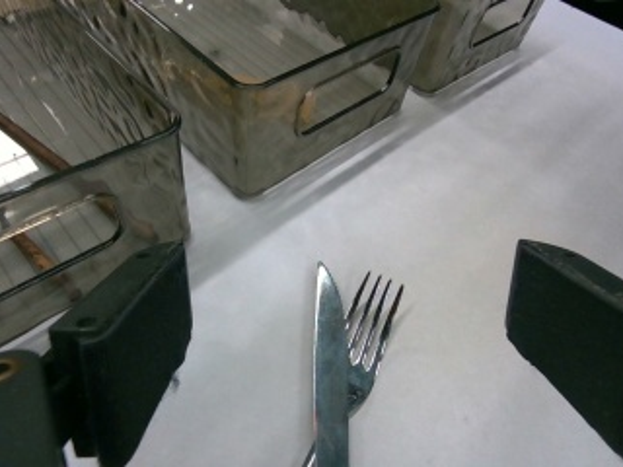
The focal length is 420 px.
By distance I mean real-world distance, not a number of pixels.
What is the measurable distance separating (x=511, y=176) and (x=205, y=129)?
201 millimetres

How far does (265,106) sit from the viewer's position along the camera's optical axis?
0.640 ft

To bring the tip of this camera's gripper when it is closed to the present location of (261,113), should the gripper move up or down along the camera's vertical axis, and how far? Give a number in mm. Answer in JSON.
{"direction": "up", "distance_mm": 63}

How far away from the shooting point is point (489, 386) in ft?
0.64

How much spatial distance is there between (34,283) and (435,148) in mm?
244

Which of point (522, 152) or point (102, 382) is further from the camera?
point (522, 152)

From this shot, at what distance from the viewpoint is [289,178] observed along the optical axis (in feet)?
0.84

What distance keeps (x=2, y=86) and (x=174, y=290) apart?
0.27 meters

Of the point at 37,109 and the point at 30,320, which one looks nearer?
the point at 30,320

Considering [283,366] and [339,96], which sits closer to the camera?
[283,366]

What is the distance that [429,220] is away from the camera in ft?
0.82

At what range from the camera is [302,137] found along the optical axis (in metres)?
0.24

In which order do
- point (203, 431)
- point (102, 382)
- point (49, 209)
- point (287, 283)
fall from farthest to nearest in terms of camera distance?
point (287, 283) → point (203, 431) → point (49, 209) → point (102, 382)

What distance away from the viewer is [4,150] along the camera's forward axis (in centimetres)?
23.9

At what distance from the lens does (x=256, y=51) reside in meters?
0.33

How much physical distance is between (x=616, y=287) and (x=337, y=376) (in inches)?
5.15

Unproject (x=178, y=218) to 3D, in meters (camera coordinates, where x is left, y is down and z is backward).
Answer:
(0.063, -0.007, -0.201)

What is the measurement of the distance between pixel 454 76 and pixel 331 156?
0.14m

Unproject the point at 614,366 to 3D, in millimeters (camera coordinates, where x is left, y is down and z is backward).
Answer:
(-50, 22, -68)

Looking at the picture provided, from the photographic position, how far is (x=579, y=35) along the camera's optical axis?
42.4 centimetres

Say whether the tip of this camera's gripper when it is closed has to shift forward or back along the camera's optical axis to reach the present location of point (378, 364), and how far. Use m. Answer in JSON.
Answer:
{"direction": "forward", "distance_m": 0.081}

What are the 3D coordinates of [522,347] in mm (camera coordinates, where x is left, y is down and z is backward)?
(-46, 25, -91)

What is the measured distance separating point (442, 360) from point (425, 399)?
22mm

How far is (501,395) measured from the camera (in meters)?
0.19

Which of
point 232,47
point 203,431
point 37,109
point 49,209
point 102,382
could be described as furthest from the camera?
point 232,47

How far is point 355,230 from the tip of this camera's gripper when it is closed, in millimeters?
128

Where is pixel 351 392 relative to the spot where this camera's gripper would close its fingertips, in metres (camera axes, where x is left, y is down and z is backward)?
(-0.006, 0.062, -0.071)
